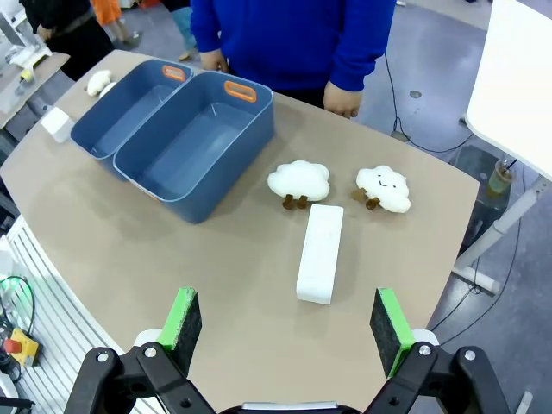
As seen in the photo, which lies farther from the camera: pixel x=514, y=341 or pixel x=301, y=315?
Pixel x=514, y=341
How far is pixel x=514, y=341 from pixel x=241, y=100? I need it in m.
1.486 m
Work out how much farther pixel x=285, y=23 lies from the camera than pixel x=86, y=392 does. I need it in m.
0.491 m
Which is at less depth: pixel x=217, y=395 or pixel x=241, y=100?
Pixel x=217, y=395
Please give distance of pixel x=280, y=329 from pixel x=86, y=392. I need it in m.
0.392 m
Guess how far pixel x=280, y=329 is from the lens. I need it in m.
0.436 m
